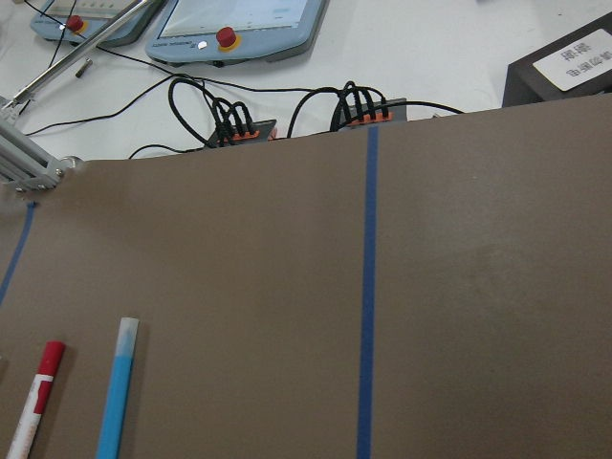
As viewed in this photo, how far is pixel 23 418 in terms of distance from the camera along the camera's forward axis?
388mm

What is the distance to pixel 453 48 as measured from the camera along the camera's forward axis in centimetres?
58.9

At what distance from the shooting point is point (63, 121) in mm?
762

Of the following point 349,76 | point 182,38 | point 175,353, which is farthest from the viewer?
point 182,38

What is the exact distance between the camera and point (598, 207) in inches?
13.47

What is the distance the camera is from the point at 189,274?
1.384 feet

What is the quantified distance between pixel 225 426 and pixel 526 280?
0.849 feet

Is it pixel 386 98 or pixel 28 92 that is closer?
pixel 386 98

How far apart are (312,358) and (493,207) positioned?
19.4 cm

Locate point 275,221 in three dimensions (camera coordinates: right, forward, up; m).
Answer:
(-0.029, 0.422, 0.006)

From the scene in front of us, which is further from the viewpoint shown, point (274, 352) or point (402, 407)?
point (274, 352)

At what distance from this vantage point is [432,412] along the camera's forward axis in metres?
0.311

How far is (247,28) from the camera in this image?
0.679m

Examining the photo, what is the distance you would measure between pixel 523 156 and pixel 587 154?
4.8 cm

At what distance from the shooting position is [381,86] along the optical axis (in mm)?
594

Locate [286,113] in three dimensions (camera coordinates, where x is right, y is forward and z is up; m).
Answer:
(-0.028, 0.620, 0.161)

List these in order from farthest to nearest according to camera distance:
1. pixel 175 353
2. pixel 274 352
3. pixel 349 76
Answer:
pixel 349 76 > pixel 175 353 > pixel 274 352

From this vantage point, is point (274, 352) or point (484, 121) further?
point (484, 121)

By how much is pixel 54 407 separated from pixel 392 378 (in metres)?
0.305

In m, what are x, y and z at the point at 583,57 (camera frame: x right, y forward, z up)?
(0.280, 0.442, 0.172)

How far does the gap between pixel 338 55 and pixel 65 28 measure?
551mm

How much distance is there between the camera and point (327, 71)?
0.636 meters

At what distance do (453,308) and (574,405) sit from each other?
98mm
